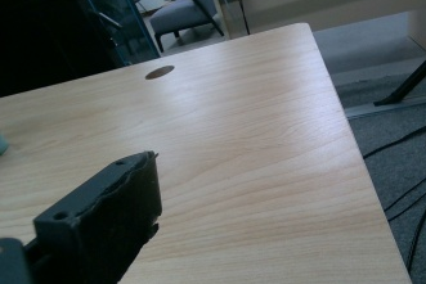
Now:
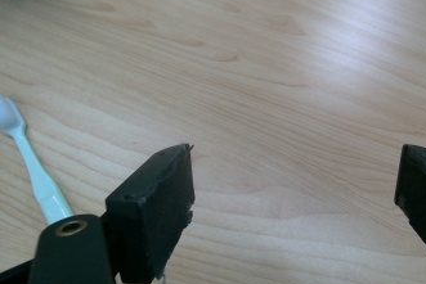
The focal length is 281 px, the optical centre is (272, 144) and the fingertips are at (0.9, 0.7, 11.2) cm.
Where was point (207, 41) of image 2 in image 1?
[121, 124]
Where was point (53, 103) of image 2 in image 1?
[4, 204]
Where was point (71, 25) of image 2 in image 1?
[24, 161]
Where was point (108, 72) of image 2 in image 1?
[47, 170]
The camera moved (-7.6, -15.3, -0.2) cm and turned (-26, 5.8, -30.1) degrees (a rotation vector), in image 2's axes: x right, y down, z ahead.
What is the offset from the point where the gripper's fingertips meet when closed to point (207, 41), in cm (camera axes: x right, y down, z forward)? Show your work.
In image 1: (121, 124)
Lens distortion: small
Without the rotation = (121, 124) rotated by (26, -5.8, 30.1) degrees = (121, -133)
Shift in y = -133 − 41 = -174 px
Pixels from centre = -133 − 144 = -277 px
Depth = (focal length × move down − pixels from centre × move ahead) ÷ shift = (281 × (-15.3) − (-277) × (-0.2)) ÷ (-174) = (-4299.3 − 55.4) ÷ (-174) = -4354.7 ÷ (-174) = 25.0 cm
Right of the camera = (x − centre x) × depth ÷ focal length = (207 − 272) × 25.0 ÷ 281 = -5.8 cm
Down from the camera = (y − centre y) × depth ÷ focal length = (41 − 144) × 25.0 ÷ 281 = -9.2 cm
From the fingertips = (right, down, depth) − fingertips = (-5.8, -9.2, 25.0) − (0.9, 0.7, 11.2) = (-6.7, -9.9, 13.8) cm
Would the fingertips close on that exact spot? no
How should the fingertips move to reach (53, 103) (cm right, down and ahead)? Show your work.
In image 1: (4, 204)
Lens distortion: small
Without the rotation = (4, 204) rotated by (26, -5.8, 30.1) degrees = (-55, -114)
Shift in y = -114 − 103 = -217 px
Pixels from centre = -114 − 144 = -258 px
Depth = (focal length × move down − pixels from centre × move ahead) ÷ shift = (281 × (-15.3) − (-258) × (-0.2)) ÷ (-217) = (-4299.3 − 51.6) ÷ (-217) = -4350.9 ÷ (-217) = 20.1 cm
Right of the camera ≈ -15.9 cm
Down from the camera ≈ -3.0 cm
From the fingertips = (right, down, depth) − fingertips = (-15.9, -3.0, 20.1) − (0.9, 0.7, 11.2) = (-16.8, -3.7, 8.9) cm
Would the fingertips close on that exact spot? no
